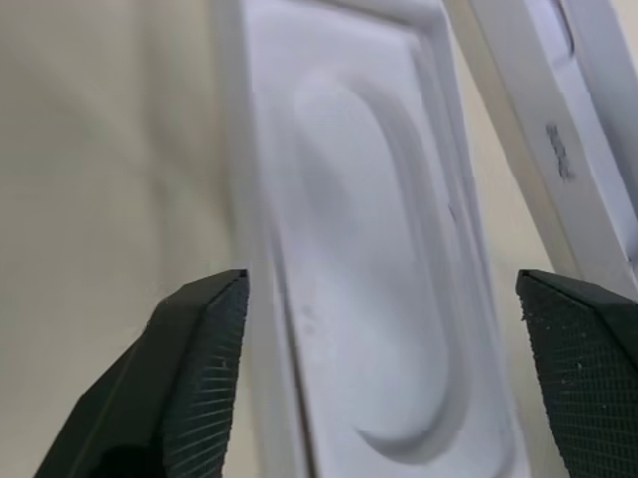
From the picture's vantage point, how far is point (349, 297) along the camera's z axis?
16.7 cm

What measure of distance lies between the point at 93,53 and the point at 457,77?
13.9cm

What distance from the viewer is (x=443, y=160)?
0.672 feet

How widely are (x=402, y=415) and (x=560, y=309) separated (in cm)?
10.0

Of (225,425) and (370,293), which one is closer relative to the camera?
(225,425)

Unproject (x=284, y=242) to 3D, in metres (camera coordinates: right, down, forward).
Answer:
(-0.010, 0.001, 0.154)

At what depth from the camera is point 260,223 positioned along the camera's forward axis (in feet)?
0.474

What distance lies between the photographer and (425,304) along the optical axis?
7.39 inches

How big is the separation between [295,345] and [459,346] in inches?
3.06

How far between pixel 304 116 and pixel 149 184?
5.5 cm

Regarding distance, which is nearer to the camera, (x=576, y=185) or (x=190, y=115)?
(x=190, y=115)

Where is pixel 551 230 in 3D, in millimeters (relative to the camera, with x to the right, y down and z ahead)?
(118, -4, 259)

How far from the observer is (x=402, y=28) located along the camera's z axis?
0.202 m

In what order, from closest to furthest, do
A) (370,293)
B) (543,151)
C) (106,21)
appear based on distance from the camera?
1. (106,21)
2. (370,293)
3. (543,151)

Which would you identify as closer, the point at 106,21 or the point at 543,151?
the point at 106,21

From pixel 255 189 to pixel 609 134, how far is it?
0.832 feet

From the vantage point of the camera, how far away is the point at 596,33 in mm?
289

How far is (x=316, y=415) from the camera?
140 mm

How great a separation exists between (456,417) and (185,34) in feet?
0.500

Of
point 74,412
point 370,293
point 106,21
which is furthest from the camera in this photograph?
point 370,293

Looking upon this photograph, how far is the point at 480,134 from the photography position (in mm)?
229

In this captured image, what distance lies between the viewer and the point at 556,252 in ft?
0.852

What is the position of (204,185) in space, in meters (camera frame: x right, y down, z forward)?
(-0.032, -0.015, 0.146)
